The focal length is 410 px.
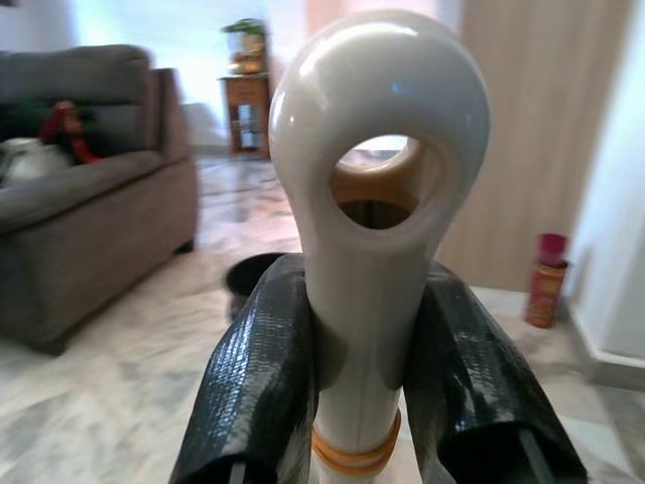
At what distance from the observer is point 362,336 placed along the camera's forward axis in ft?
0.230

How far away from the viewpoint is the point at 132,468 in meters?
0.925

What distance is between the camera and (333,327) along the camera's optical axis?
7.1cm

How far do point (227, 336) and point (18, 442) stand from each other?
4.168 ft

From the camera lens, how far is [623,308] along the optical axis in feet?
3.241

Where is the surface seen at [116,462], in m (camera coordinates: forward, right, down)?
(0.938, -0.480, 0.510)

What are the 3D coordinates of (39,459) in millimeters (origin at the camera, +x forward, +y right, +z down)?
(954, -664, 509)

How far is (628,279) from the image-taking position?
0.965 meters

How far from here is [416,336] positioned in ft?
0.250

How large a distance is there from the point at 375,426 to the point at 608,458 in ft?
3.686

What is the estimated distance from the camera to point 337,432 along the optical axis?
92 mm

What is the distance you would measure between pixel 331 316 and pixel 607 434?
3.911 feet

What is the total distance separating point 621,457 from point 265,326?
3.892ft

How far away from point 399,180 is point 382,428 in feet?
0.194

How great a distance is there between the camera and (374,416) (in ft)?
0.294

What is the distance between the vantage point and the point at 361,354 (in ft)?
0.240

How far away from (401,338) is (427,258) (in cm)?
1.7

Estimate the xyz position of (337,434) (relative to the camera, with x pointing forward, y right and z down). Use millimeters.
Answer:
(93, 3, 44)
